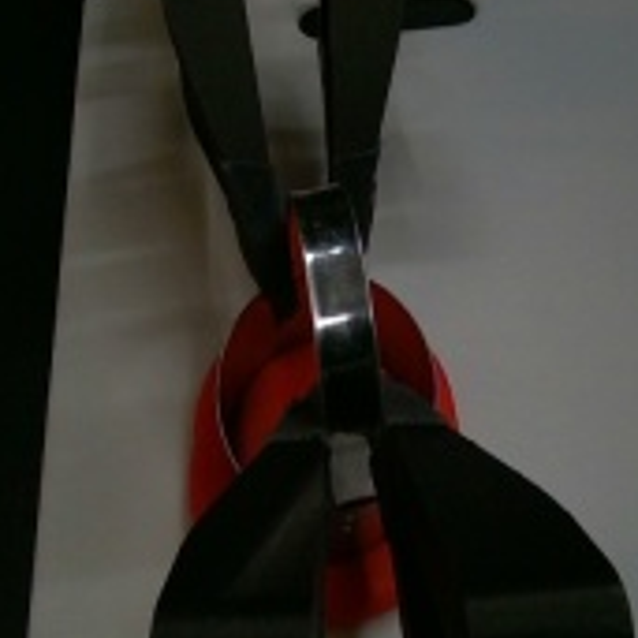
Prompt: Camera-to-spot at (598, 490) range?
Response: Around 17.5 centimeters.

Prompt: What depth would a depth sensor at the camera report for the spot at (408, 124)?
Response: Around 23.6 centimeters.

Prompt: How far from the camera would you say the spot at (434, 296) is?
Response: Around 20.2 centimeters.

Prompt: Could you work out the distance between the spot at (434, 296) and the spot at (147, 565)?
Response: Around 11.3 centimeters.

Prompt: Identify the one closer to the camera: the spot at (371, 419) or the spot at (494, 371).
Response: The spot at (371, 419).

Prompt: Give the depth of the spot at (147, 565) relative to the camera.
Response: Around 15.9 centimeters.

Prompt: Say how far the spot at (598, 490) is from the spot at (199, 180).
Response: Around 15.7 centimeters.

